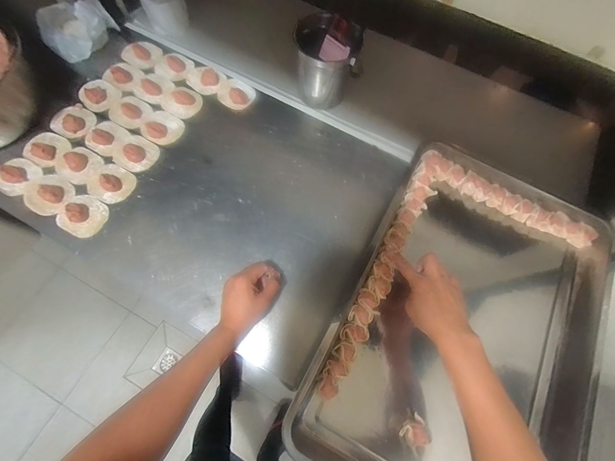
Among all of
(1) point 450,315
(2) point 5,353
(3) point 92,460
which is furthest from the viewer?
(2) point 5,353

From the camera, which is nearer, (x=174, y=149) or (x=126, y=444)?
(x=126, y=444)

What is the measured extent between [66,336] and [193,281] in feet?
3.886

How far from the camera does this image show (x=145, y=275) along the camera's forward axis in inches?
18.97

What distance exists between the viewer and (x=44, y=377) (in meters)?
1.185

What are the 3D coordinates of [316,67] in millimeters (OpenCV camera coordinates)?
(17, -322, 555)

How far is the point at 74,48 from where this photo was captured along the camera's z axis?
61.7 centimetres

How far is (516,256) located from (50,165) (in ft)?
3.585

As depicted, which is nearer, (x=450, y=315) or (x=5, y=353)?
(x=450, y=315)

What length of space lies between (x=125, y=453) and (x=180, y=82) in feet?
2.124

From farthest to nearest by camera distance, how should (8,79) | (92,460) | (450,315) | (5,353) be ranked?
1. (5,353)
2. (8,79)
3. (450,315)
4. (92,460)

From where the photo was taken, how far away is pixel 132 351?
3.957 feet

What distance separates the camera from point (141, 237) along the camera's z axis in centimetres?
50.7

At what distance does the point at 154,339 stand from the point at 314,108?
116.2 cm

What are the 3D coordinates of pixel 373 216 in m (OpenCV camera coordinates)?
(0.129, -0.028, 0.549)

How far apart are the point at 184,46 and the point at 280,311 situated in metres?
0.667

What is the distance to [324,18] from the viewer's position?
546 millimetres

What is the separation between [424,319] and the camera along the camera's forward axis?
388mm

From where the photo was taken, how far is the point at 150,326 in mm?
1224

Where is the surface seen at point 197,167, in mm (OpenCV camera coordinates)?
(-218, -125, 558)

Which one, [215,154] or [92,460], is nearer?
[92,460]

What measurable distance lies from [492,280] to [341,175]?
581mm

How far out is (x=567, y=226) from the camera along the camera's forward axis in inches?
20.80
